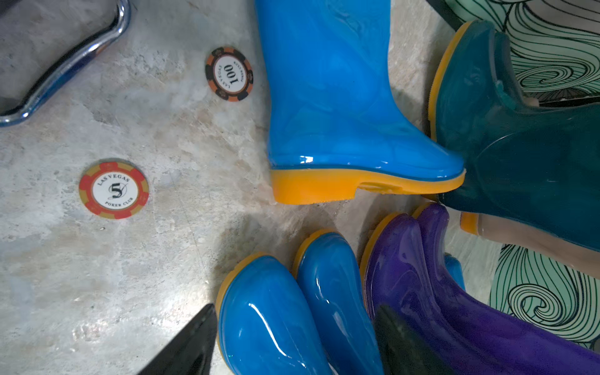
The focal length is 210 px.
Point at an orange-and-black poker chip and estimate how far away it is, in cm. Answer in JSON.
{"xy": [230, 76], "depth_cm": 18.1}
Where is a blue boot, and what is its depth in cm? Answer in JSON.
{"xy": [326, 266], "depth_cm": 21.6}
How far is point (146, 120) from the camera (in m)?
0.158
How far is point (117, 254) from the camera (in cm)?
16.3
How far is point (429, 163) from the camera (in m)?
0.210
